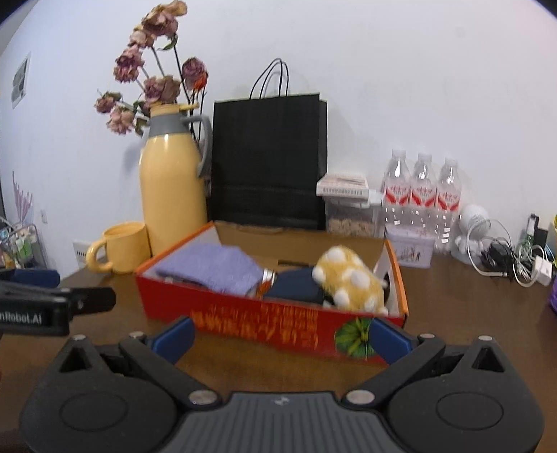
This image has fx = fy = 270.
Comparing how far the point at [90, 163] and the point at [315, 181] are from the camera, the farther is the point at [90, 163].
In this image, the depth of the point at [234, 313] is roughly 28 cm.
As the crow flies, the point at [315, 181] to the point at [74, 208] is 115 cm.
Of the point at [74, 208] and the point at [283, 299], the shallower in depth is the point at [283, 299].
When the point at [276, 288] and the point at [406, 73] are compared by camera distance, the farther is the point at [406, 73].
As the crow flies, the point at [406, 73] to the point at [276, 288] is 56 cm.
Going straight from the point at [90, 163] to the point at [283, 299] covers 105 cm.
